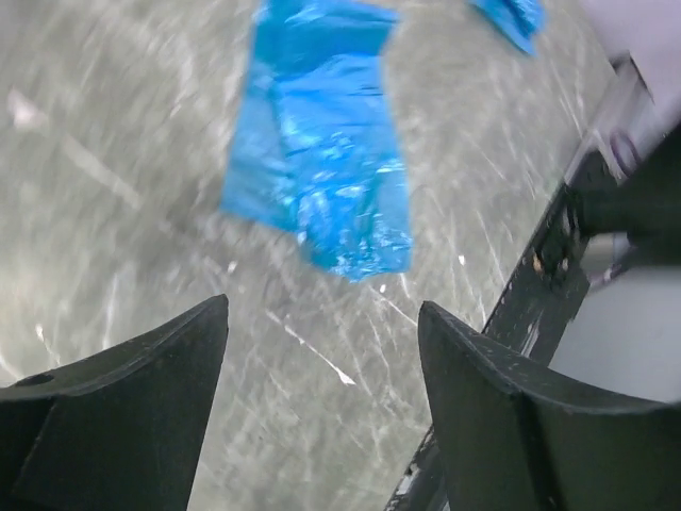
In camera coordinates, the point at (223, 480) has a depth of 31.2 centimetres.
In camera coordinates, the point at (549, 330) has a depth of 50.7 centimetres.
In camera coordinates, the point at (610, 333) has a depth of 57.9 centimetres.
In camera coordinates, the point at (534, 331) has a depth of 49.4 centimetres.
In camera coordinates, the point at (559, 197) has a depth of 53.1 centimetres.
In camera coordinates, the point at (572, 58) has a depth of 55.8 centimetres.
